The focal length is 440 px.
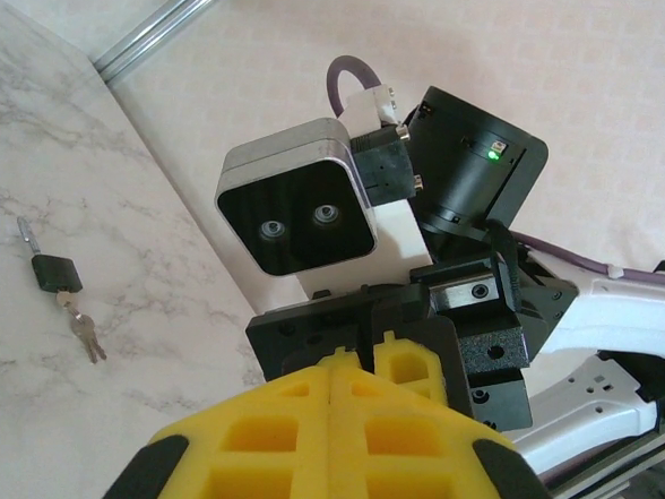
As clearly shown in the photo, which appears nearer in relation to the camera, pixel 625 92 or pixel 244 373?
pixel 244 373

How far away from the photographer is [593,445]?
0.385 meters

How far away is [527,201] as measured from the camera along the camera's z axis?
2.363 feet

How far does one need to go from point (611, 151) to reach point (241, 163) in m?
0.752

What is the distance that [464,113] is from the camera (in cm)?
19.7

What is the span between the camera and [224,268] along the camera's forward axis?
0.712 m

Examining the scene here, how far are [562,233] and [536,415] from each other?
0.408 meters

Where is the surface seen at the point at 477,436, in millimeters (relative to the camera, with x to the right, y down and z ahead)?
(21, 27, 65)

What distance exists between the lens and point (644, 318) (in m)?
0.312

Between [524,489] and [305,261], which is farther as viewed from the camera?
[305,261]

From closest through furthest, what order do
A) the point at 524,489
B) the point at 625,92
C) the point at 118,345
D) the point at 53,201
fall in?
the point at 524,489 < the point at 118,345 < the point at 53,201 < the point at 625,92

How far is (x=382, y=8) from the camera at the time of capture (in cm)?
74.7

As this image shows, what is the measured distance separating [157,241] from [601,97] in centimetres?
70.4

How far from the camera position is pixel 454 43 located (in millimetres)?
734

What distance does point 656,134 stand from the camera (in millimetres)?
696

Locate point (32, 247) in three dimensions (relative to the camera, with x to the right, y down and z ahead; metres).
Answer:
(-0.238, -0.002, 0.344)

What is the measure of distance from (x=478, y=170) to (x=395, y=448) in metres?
0.159
